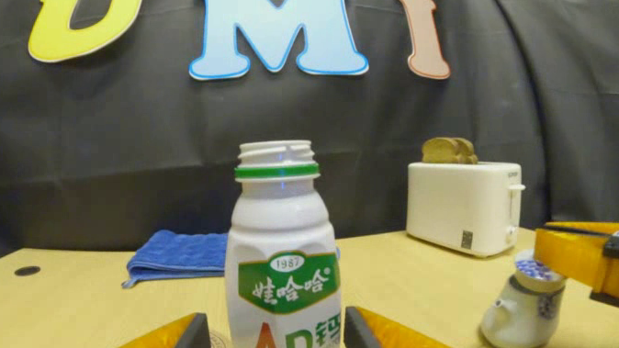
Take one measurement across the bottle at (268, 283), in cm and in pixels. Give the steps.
Real span ≈ 5.1 cm
Edge pixels: (225, 287), (339, 279)
Apparent span = √((339 − 225)² + (287 − 279)²) = 114 px
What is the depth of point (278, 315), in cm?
11.5
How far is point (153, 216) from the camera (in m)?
0.565
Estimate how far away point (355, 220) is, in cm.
60.3
